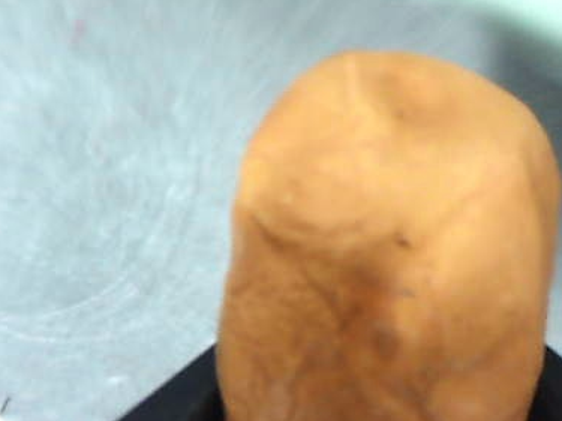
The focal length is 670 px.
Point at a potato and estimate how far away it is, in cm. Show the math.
Pixel: (385, 291)
Opposite edges: (226, 289), (546, 324)
Span in pixels = √((546 − 226)² + (324 − 289)²) = 322 px
Actual span ≈ 4.6 cm
Depth = focal length × actual span ÷ span in pixels = 670 × 4.6 ÷ 322 = 9.6 cm
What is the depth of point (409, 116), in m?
0.096
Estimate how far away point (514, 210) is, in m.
0.091
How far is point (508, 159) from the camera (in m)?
0.093
